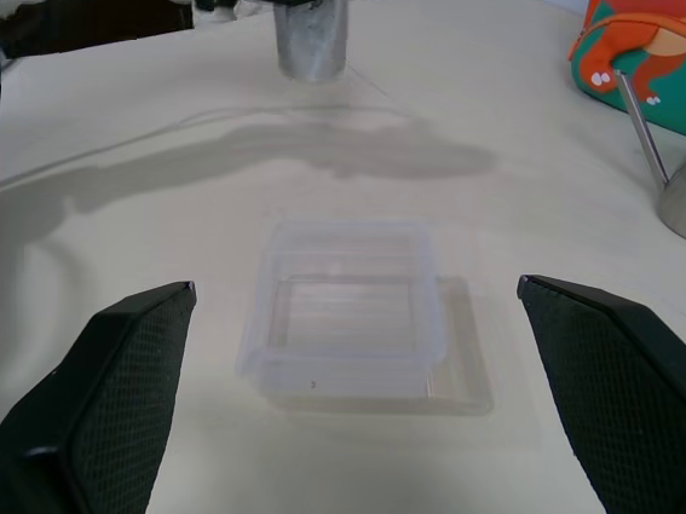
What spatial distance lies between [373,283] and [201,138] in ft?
0.810

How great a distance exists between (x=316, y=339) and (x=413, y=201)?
6.40 inches

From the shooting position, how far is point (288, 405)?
26.6cm

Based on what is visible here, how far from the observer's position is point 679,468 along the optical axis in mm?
60

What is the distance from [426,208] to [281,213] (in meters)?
0.118

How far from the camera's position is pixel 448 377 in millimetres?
277

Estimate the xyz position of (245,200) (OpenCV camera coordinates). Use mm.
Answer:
(-80, -47, 392)

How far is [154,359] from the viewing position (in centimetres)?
7.8

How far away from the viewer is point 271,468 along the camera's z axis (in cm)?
24.2

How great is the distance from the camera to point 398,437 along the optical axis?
0.252 metres

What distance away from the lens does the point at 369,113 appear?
513 millimetres

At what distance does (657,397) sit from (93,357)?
3.01 inches

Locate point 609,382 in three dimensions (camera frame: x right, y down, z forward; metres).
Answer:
(0.041, 0.019, 0.074)

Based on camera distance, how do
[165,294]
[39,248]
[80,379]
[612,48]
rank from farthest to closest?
[612,48] > [39,248] > [165,294] > [80,379]

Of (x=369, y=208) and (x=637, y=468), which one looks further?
(x=369, y=208)

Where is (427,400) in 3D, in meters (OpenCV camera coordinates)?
(0.047, 0.080, 0.267)

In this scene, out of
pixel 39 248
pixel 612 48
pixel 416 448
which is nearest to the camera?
pixel 416 448

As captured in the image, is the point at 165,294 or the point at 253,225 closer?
the point at 165,294

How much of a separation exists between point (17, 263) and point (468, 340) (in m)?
0.325

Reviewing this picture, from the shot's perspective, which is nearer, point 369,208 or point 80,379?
point 80,379

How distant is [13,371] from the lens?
0.279 meters

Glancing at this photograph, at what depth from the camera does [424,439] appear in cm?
25.1

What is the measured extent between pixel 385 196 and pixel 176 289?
0.326m
